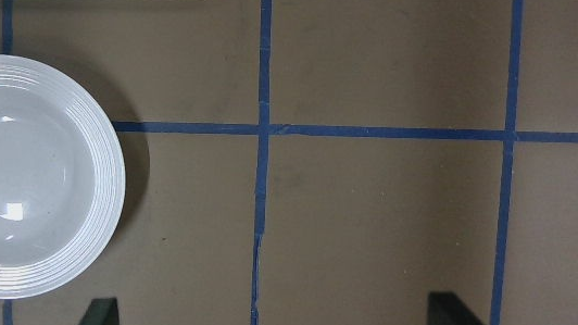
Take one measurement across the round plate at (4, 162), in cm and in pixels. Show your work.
Actual size: about 22.5 cm
Edges: (3, 55), (3, 298)
Size in the image = 298 - 55 = 243 px
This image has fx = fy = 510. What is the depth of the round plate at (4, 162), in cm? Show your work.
Depth = focal length * actual size / size in the image = 510 * 22.5 / 243 = 47.2 cm
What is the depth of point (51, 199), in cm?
49.0
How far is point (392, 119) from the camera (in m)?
0.491
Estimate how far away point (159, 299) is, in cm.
50.3
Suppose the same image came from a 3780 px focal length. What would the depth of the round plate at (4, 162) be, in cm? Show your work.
Depth = focal length * actual size / size in the image = 3780 * 22.5 / 243 = 350.0 cm
